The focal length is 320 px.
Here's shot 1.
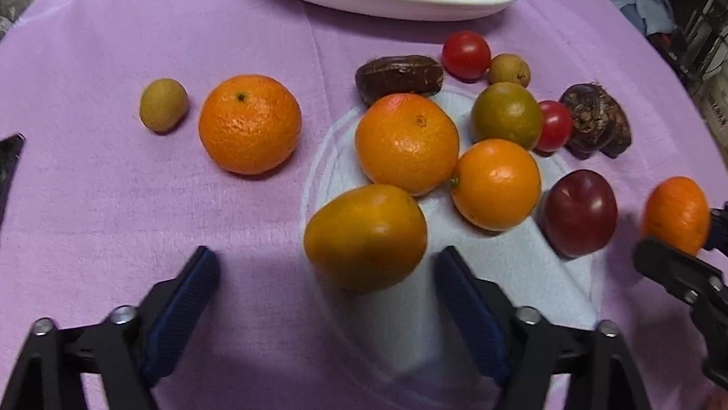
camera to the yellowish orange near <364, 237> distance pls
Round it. The yellowish orange near <364, 237> appears at a camera distance of 0.09 m.
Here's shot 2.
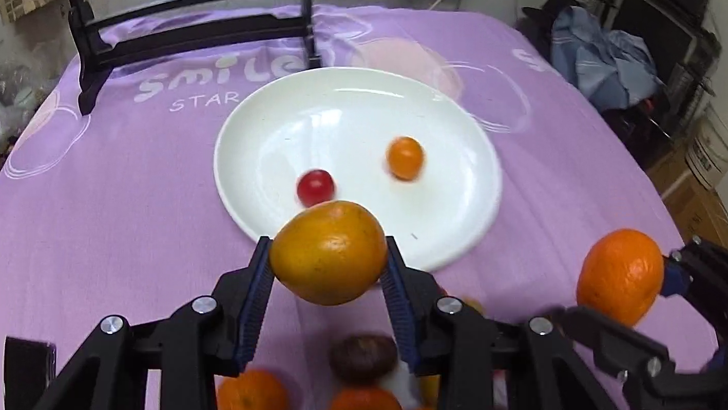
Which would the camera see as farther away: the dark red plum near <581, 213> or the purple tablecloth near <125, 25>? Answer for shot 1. Ranking the dark red plum near <581, 213> and the purple tablecloth near <125, 25> by depth, the farther comes out as the purple tablecloth.
